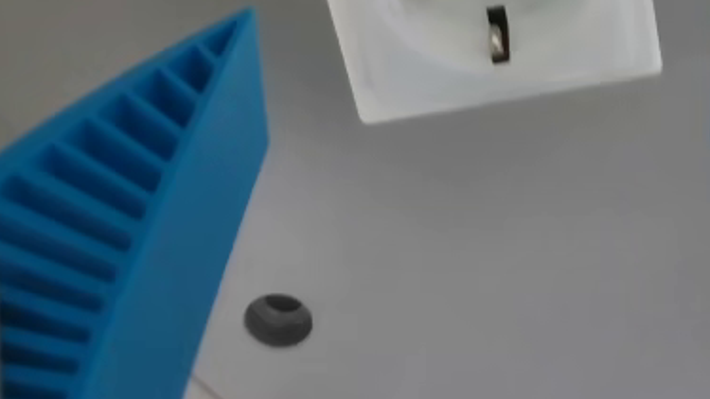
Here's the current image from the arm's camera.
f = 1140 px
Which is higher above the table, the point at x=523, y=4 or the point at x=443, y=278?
the point at x=523, y=4
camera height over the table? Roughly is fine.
24 cm
